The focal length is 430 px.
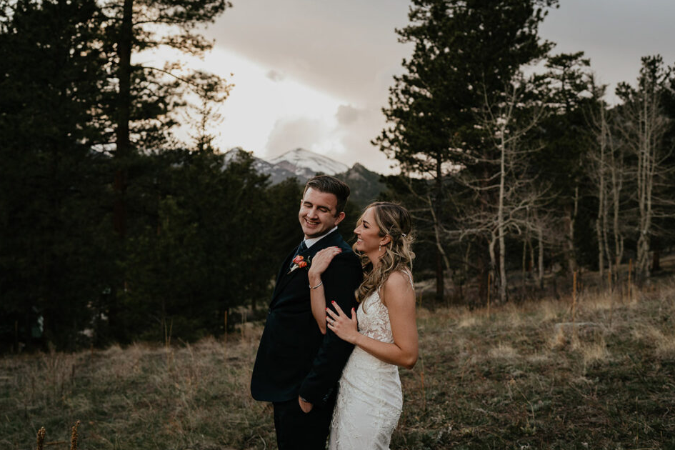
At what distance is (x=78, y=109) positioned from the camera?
9769 millimetres

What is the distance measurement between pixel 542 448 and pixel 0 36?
1263 cm

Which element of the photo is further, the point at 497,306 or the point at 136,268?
the point at 497,306

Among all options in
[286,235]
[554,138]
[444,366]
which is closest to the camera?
[444,366]

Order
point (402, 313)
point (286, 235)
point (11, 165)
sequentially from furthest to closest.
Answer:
point (286, 235) → point (11, 165) → point (402, 313)

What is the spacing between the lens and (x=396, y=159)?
17634 mm

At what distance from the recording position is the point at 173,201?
9.57 metres

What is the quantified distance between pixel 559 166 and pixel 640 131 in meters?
4.95

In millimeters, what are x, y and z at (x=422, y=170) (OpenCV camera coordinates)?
(3505, -2249, 17968)

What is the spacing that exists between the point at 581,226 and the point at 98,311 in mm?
25933

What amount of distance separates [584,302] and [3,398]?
408 inches

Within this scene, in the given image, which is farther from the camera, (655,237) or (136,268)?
(655,237)

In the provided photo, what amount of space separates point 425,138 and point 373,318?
44.9ft

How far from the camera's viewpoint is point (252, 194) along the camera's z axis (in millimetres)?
11857

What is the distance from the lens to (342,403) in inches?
85.5

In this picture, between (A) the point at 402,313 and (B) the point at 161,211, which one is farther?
(B) the point at 161,211

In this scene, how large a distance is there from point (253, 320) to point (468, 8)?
12.8 m

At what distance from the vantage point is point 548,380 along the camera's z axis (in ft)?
15.6

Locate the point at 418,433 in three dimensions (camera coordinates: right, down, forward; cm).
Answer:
(73, 188, 388)

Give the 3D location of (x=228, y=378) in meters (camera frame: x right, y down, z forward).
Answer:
(-1.53, 2.16, 6.02)

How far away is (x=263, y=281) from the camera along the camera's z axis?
11.4m

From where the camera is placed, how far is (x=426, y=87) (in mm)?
16403

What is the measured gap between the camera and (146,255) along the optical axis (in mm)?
9344
